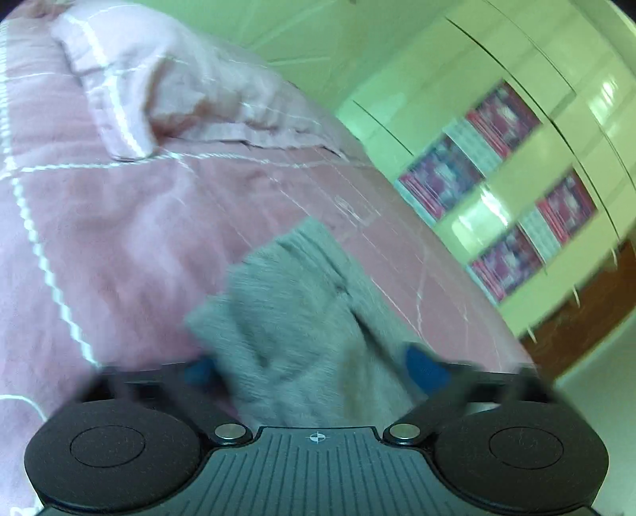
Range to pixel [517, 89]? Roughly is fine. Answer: 51 in
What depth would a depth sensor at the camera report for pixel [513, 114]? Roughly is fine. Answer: 54 in
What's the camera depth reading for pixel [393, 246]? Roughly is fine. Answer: 19 in
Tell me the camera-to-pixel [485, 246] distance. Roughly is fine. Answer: 69 in
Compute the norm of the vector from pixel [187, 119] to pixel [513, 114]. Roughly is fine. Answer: 78 in
